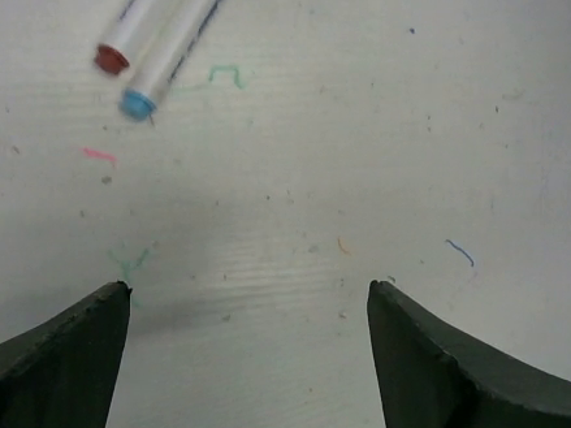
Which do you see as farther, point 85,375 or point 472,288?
point 472,288

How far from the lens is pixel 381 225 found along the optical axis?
0.807 feet

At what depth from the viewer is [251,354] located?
0.224 m

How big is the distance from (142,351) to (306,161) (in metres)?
0.106

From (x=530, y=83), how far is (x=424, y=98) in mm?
72

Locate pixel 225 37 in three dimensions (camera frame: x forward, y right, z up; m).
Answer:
(0.210, -0.025, 0.073)

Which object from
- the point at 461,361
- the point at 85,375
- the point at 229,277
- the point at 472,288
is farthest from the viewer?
the point at 472,288

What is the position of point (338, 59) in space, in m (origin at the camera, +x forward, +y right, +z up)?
(0.230, 0.024, 0.070)

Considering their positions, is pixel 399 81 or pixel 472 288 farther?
pixel 472 288

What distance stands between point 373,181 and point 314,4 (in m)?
0.085

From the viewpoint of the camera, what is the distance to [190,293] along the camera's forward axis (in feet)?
0.695

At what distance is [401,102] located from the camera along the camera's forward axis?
245 mm

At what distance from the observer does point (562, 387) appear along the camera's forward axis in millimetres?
79

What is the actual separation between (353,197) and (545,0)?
162mm

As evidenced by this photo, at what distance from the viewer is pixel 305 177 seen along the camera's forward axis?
0.228m

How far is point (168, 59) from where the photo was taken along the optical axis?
19.3 centimetres

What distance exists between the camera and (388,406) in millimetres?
131

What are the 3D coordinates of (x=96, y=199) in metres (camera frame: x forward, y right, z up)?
(0.194, -0.073, 0.006)

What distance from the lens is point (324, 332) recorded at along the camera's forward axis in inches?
9.37

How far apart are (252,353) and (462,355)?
0.474 feet

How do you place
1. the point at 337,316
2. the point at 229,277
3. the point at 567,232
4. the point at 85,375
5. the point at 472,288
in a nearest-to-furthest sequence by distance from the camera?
the point at 85,375 → the point at 229,277 → the point at 337,316 → the point at 472,288 → the point at 567,232

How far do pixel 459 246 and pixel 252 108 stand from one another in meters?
0.132

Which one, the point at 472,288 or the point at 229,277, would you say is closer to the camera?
the point at 229,277
